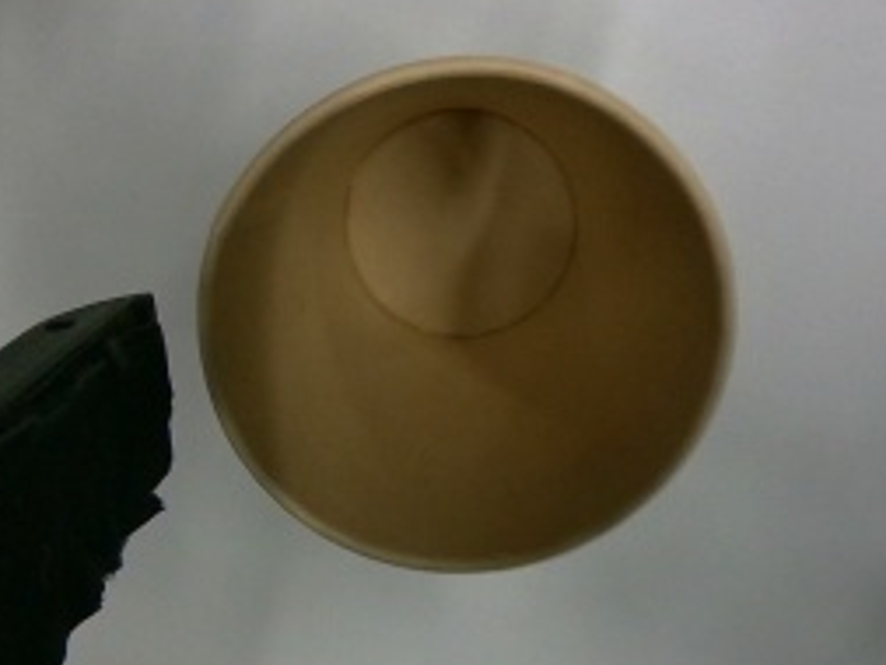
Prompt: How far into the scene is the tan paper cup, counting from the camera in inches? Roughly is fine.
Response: 7 in.

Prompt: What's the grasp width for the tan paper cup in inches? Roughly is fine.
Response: 3 in.

